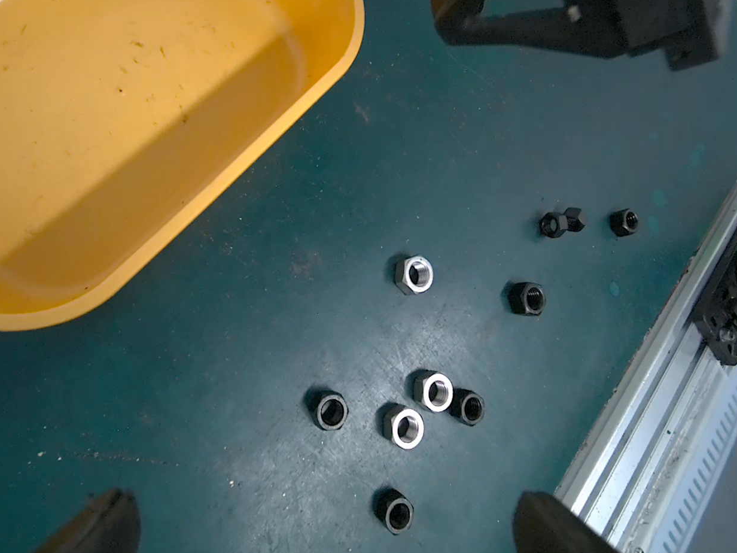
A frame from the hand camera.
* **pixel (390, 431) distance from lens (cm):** 26
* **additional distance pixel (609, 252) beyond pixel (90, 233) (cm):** 19
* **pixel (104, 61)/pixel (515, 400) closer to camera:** pixel (104, 61)
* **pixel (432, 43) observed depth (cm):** 32
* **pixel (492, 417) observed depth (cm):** 31
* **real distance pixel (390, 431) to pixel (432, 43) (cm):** 27
